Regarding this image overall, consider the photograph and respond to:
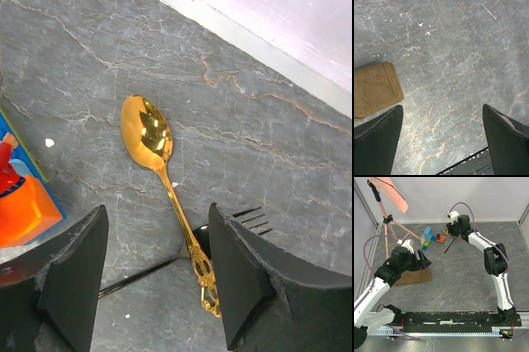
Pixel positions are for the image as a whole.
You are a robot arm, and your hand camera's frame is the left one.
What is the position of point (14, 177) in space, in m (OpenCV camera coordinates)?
(-0.096, 0.001, 0.185)

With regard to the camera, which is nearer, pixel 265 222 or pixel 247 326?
pixel 247 326

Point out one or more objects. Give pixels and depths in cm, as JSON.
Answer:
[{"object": "gold spoon", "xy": [145, 135], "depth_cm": 21.7}, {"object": "dark fork", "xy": [145, 273], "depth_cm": 21.7}, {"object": "orange block", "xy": [17, 213], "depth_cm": 18.2}]

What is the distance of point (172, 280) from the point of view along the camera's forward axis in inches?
8.72

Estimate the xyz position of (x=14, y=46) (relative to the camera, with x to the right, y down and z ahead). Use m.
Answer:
(-0.128, -0.102, 0.243)

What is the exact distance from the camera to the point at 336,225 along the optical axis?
240 mm

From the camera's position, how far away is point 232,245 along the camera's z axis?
102 millimetres

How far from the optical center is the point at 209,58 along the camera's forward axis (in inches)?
10.07

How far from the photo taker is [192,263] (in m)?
0.23

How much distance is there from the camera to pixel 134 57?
0.822 feet

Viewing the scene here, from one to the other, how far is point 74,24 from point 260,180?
0.19m

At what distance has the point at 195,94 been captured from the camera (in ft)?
0.82

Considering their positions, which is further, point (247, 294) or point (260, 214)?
point (260, 214)

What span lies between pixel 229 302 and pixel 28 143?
0.622 feet

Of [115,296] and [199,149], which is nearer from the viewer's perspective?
[115,296]

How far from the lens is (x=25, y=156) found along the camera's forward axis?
0.21m

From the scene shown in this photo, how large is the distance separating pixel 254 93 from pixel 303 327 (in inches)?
8.71

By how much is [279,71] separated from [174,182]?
12.6cm
